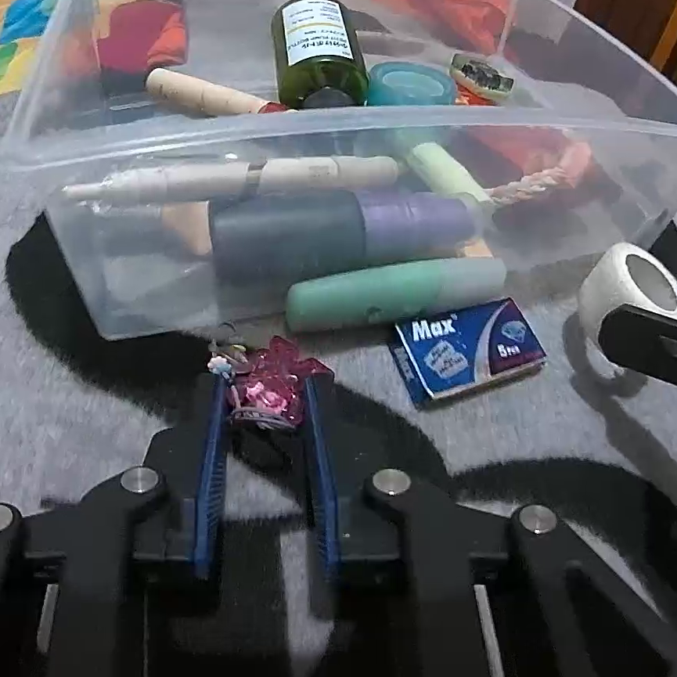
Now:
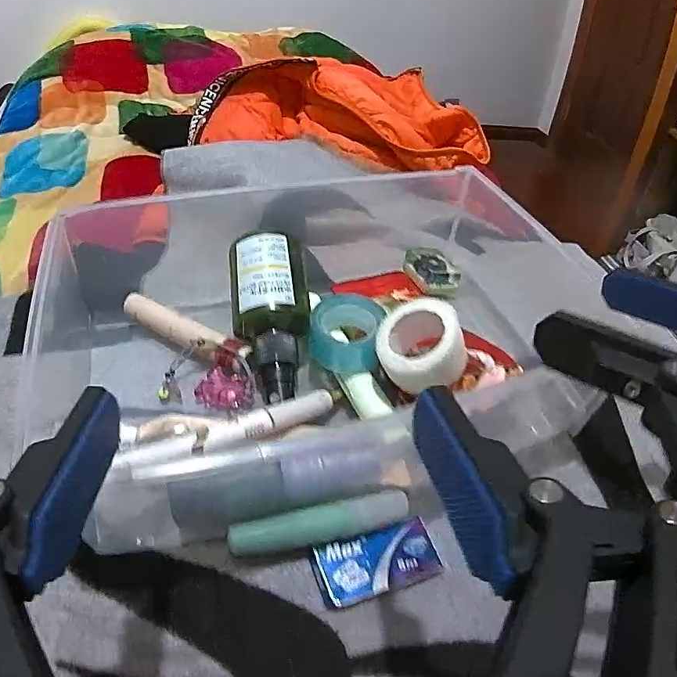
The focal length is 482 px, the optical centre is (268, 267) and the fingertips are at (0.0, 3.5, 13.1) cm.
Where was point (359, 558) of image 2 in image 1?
[452, 339]
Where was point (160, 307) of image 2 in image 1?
[189, 78]
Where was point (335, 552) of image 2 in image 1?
[423, 331]
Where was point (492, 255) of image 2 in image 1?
[545, 67]
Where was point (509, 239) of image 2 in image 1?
[563, 47]
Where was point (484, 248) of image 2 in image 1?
[536, 61]
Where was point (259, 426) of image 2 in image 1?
[323, 168]
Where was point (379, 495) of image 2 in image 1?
[472, 260]
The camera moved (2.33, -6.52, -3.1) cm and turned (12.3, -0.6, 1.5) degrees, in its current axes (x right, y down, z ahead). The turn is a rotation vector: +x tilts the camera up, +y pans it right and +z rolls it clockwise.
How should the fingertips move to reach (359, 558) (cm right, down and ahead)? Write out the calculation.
Same point in image 1: (452, 339)
Lens distortion: too large to triangulate
Estimated depth ≈ 16.2 cm
Right of the camera ≈ 3.6 cm
Down from the camera ≈ 11.4 cm
From the fingertips = (right, down, depth) − fingertips = (3.6, 11.4, 16.2) − (0.0, 3.5, 13.1) = (3.6, 7.9, 3.1) cm
Is that point where the fingertips would close? no
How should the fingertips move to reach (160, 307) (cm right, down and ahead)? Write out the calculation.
Same point in image 1: (189, 78)
Lens distortion: too large to triangulate
Estimated depth ≈ 26.6 cm
Right of the camera = (x − centre x) × depth ÷ focal length = (160 − 268) × 26.6 ÷ 482 = -6.0 cm
Down from the camera = (y − centre y) × depth ÷ focal length = (307 − 267) × 26.6 ÷ 482 = 2.2 cm
From the fingertips = (right, down, depth) − fingertips = (-6.0, 2.2, 26.6) − (0.0, 3.5, 13.1) = (-6.0, -1.3, 13.5) cm
Is that point where the fingertips would close? no
